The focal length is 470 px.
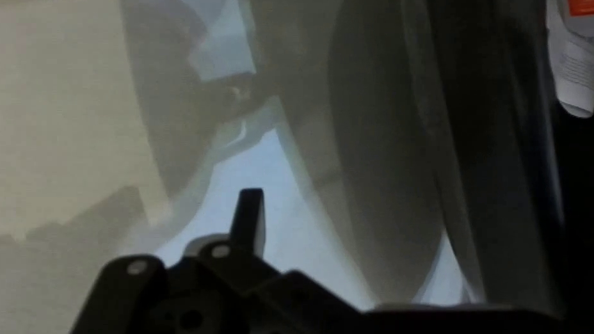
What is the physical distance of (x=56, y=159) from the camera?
0.594 feet

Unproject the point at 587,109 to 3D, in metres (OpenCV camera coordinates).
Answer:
(0.345, -0.068, 0.550)

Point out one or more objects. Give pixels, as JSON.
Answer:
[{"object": "lid", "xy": [502, 155]}]

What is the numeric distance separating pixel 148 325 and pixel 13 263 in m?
0.10

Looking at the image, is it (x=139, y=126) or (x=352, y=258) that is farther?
(x=352, y=258)

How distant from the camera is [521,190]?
5.15 inches

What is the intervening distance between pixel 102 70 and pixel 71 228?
0.213 ft

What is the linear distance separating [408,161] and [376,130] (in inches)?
2.22

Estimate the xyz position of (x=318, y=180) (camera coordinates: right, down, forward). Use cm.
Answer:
(1.4, 0.9, 31.1)

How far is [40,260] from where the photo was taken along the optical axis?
0.582 ft

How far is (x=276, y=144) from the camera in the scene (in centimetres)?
27.9

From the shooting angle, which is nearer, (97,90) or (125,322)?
(125,322)

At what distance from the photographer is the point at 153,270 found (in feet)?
0.35

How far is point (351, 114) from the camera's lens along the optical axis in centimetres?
33.6

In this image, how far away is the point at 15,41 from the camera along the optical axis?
0.558ft

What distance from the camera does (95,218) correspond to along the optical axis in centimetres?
19.3

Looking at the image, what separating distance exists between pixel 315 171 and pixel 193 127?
0.10m
